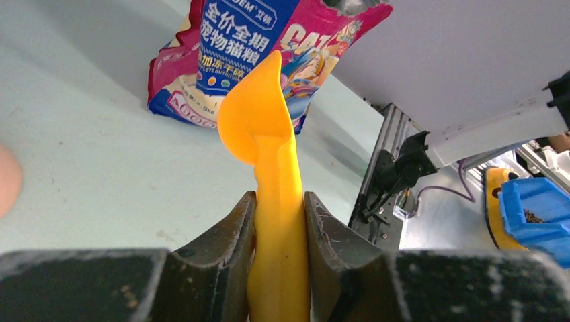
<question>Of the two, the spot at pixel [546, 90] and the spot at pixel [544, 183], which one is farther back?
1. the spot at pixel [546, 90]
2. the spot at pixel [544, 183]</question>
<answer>2.</answer>
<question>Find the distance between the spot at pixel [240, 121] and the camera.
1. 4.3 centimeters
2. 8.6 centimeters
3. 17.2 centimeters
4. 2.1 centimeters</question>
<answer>3.</answer>
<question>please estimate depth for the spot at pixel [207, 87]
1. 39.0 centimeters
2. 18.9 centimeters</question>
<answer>1.</answer>
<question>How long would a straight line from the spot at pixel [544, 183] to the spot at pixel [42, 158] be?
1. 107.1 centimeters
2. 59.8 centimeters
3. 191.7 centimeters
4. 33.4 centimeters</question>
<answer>1.</answer>
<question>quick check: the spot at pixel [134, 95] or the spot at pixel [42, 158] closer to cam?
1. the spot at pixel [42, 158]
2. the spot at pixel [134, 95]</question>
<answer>1.</answer>
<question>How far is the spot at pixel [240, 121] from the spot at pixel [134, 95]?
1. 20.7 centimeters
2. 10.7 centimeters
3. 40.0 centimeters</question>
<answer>3.</answer>
